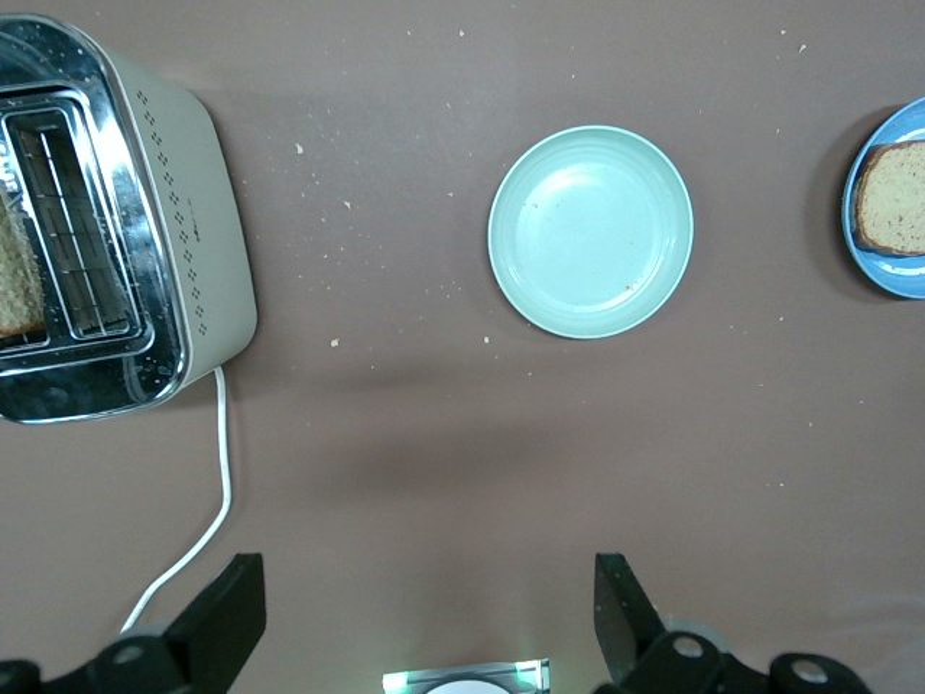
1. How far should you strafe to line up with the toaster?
20.7cm left
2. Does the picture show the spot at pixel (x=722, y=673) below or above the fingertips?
Below
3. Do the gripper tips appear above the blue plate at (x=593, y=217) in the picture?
No
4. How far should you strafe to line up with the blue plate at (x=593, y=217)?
13.2cm right
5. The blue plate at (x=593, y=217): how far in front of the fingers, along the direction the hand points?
39.5cm
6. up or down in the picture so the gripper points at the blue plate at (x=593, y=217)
Up
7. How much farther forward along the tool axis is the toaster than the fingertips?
19.5cm
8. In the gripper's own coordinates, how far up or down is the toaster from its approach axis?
13.3cm up
